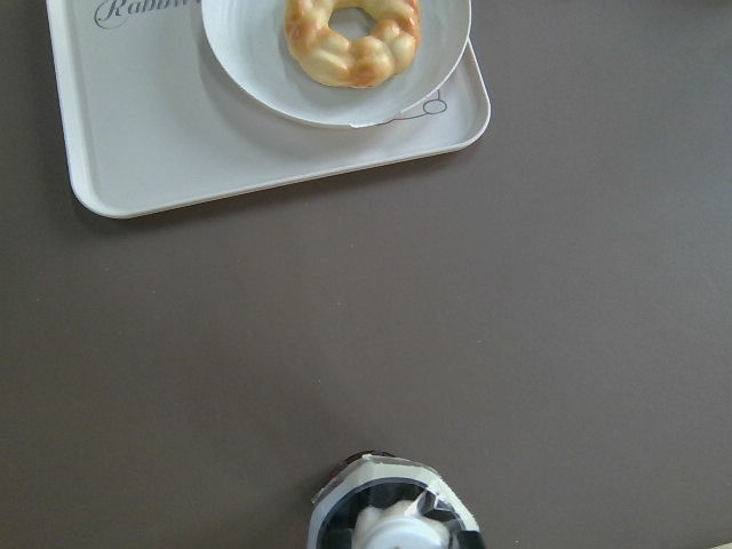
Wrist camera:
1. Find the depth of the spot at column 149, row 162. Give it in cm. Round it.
38 cm
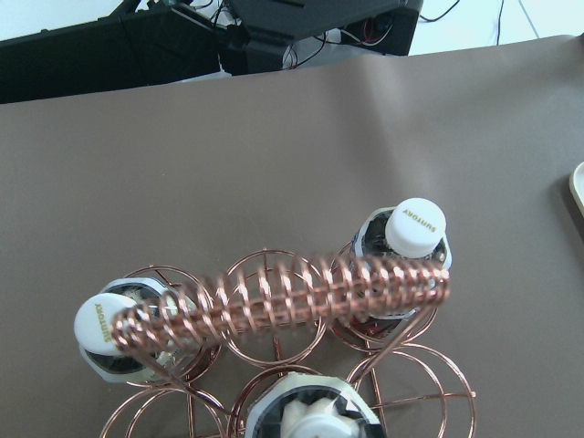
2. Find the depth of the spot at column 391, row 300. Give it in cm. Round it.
12 cm
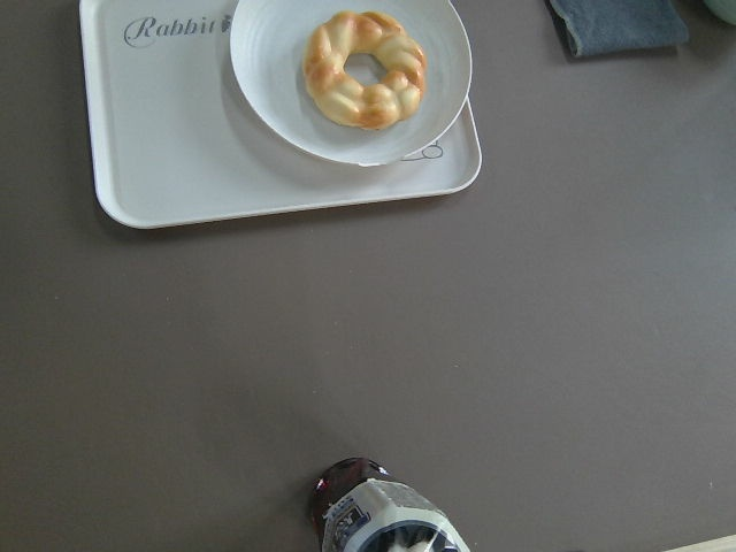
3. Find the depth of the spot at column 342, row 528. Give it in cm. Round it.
27 cm
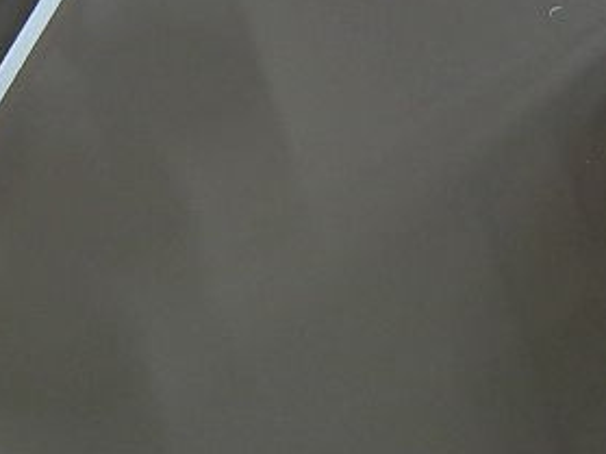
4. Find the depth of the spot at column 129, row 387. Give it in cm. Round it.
47 cm
